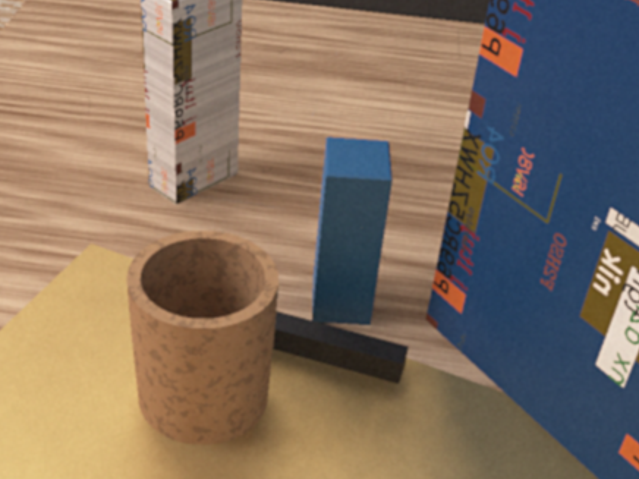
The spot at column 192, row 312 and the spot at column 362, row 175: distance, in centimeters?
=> 7.9 cm
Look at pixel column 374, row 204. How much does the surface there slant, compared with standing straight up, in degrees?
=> 0 deg
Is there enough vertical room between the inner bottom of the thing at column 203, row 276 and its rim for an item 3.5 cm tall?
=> yes
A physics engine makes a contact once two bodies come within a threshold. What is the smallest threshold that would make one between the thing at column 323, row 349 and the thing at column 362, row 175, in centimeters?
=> 1.0 cm
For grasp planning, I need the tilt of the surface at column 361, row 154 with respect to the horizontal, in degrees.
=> 0 deg
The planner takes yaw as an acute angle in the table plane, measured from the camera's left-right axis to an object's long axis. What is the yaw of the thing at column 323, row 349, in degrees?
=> 17 deg
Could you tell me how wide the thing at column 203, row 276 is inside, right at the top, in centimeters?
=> 4.1 cm
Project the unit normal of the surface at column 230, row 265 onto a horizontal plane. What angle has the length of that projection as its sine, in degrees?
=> 89 deg
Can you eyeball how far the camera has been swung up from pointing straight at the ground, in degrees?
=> 52 deg
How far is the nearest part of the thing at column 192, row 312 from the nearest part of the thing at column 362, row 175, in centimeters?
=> 3.3 cm
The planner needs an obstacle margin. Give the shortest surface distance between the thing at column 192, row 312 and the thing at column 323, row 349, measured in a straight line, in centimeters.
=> 0.8 cm
